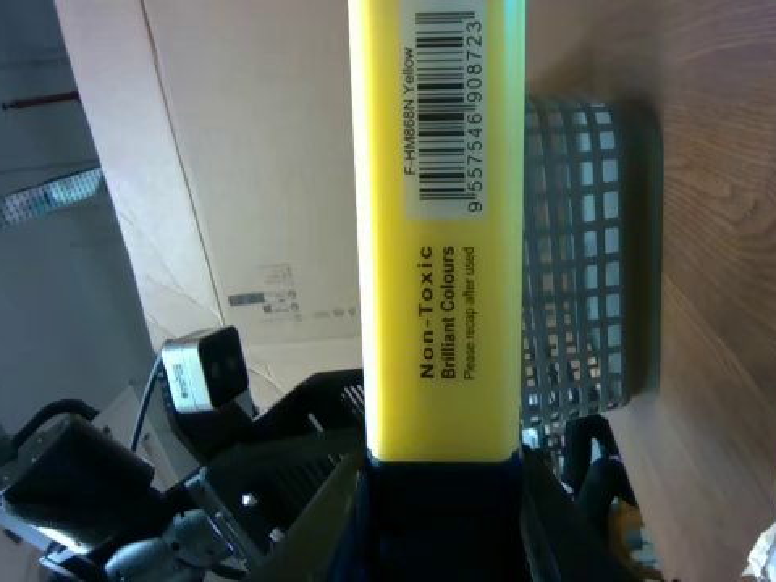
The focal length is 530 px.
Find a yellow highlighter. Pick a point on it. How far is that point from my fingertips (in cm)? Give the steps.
Where the fingertips would meet: pixel (451, 481), depth ≈ 9.5 cm
Yellow highlighter: pixel (437, 49), depth ≈ 7.3 cm
Forward = object depth − fingertip depth = 7.3 − 9.5 = -2.2 cm
Right of the fingertips ≈ -0.2 cm
Down from the fingertips ≈ -6.8 cm
Straight-line distance = √(forward² + right² + down²) = √((-2.2)² + (-0.2)² + (-6.8)²) = 7.1 cm
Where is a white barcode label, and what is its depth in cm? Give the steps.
Position in the image: (451, 160)
Edge pixels: (401, 109), (485, 109)
Span in the image = 485 − 401 = 84 px
Real span ≈ 1.2 cm
Distance = focal length × real span ÷ span in the image = 530 × 1.2 ÷ 84 = 7.6 cm
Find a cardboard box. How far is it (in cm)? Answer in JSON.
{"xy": [215, 75], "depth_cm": 80.5}
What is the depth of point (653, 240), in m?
0.543
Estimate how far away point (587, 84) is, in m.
0.786
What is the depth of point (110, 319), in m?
2.964
